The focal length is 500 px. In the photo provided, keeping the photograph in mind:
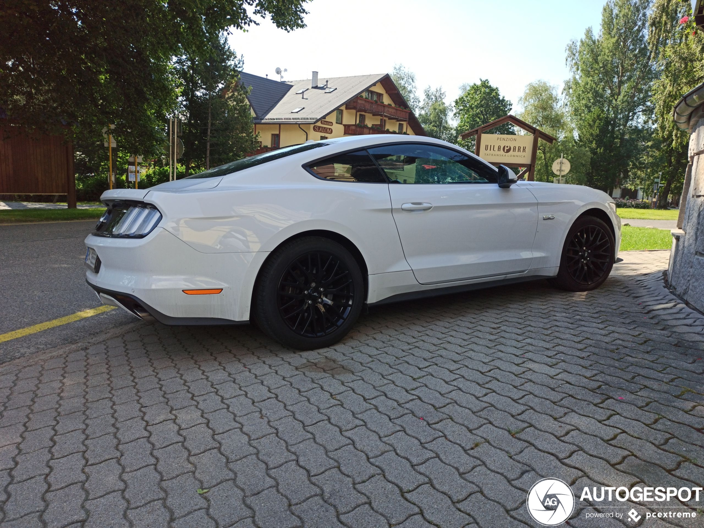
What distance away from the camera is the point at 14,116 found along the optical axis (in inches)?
504

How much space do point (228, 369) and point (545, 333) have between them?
241 centimetres

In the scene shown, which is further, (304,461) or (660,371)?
(660,371)

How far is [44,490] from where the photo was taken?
1955 mm

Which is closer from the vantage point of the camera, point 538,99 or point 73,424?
point 73,424

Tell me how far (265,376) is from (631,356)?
8.07ft

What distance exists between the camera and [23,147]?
18.8 metres

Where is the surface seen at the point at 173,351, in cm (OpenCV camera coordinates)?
(-127, 62, 355)

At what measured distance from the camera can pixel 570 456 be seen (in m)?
2.19

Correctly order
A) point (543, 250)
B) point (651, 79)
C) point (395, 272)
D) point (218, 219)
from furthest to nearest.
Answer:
1. point (651, 79)
2. point (543, 250)
3. point (395, 272)
4. point (218, 219)

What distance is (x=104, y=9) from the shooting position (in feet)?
34.4

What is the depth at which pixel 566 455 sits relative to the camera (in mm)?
2193

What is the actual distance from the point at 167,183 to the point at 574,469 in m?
3.26

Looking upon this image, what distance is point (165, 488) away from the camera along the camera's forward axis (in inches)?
77.9

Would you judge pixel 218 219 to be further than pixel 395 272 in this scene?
No

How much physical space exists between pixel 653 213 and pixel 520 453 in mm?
36214

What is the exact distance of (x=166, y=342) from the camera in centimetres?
375

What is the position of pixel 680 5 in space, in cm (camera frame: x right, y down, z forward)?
(2147, -1693, 3272)

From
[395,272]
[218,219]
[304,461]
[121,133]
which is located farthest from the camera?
[121,133]

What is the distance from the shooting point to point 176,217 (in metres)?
3.01

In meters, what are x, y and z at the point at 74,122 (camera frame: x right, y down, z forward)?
(-7.63, -3.88, 13.74)

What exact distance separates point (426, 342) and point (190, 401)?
173cm

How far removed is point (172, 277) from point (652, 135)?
55998mm
